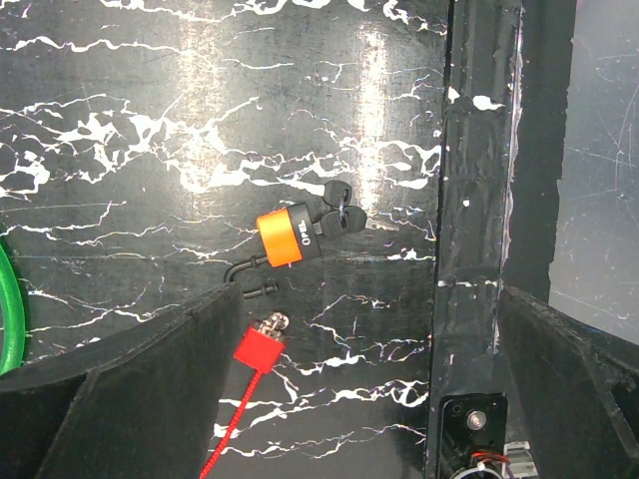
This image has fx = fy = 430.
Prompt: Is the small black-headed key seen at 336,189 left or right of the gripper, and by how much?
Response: Close to 2.9 centimeters to the left.

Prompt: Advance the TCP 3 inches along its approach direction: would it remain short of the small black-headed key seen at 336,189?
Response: Yep.

